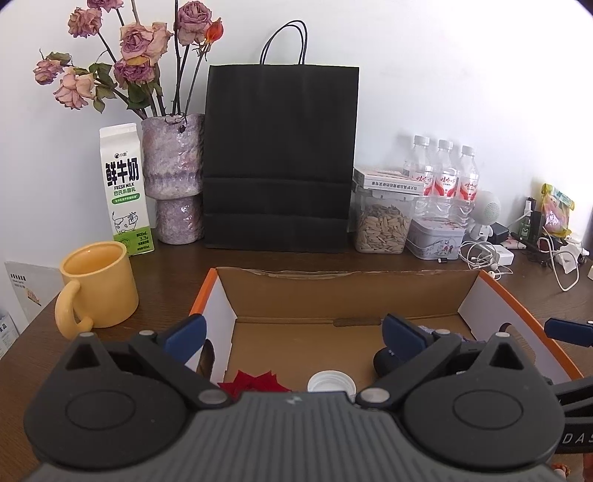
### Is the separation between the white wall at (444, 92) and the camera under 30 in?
yes

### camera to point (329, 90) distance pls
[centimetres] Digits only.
39.1

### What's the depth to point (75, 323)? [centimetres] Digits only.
22.0

